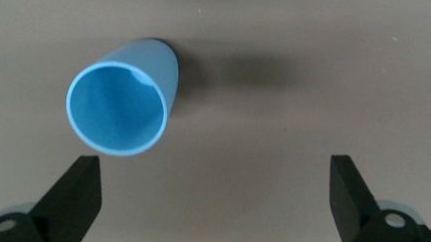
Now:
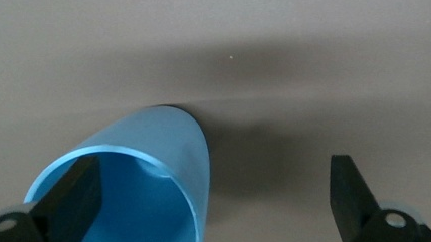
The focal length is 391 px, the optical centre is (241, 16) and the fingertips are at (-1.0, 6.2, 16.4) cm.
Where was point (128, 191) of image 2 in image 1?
[126, 88]
